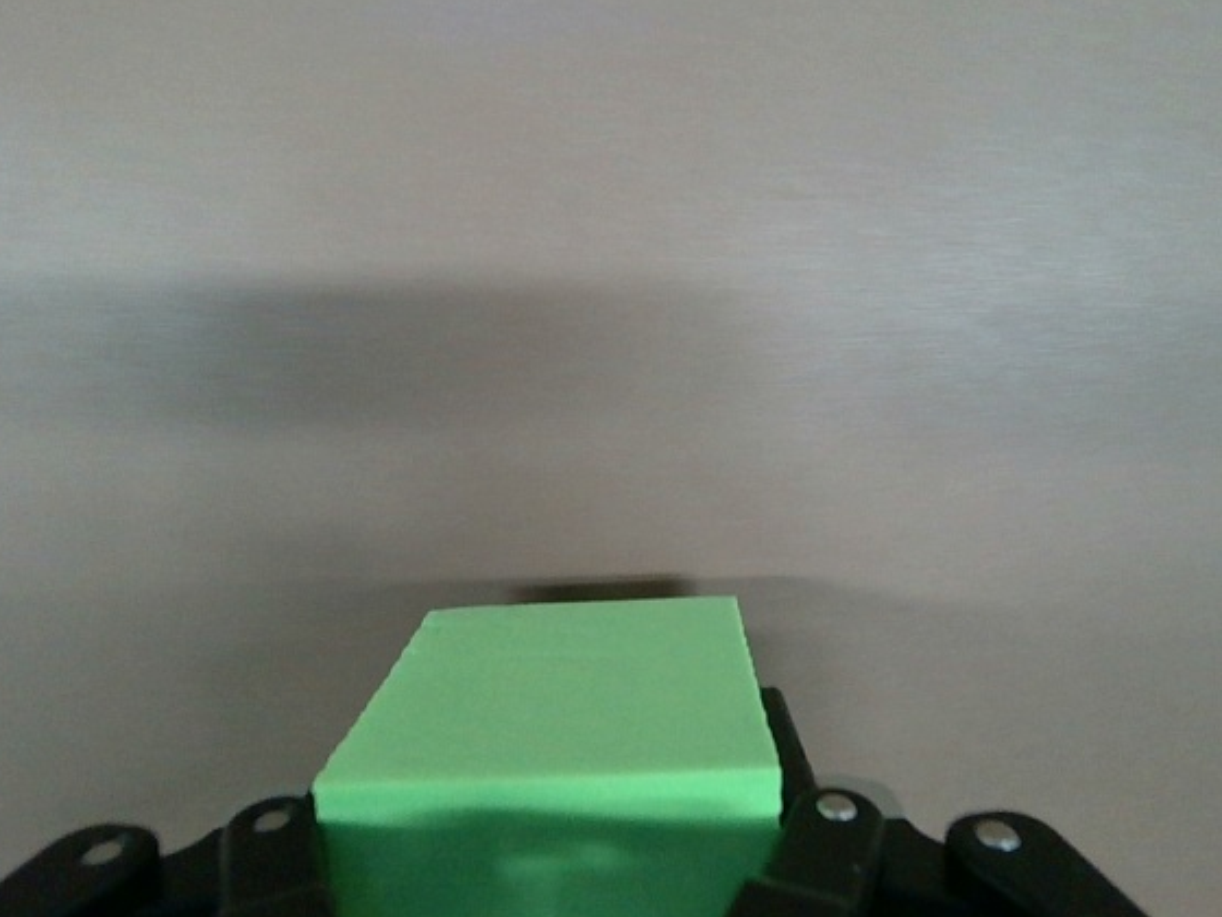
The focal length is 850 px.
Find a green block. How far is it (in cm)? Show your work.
Position in the image: (559, 769)
Endpoints: (326, 766), (777, 766)
Apparent span = 777 - 326 = 451 px
Actual span ≈ 6.0 cm
Distance = focal length * actual span / apparent span = 850 * 6.0 / 451 = 11.3 cm
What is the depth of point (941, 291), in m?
0.18
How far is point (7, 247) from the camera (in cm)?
18.0
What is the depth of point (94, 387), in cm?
18.3
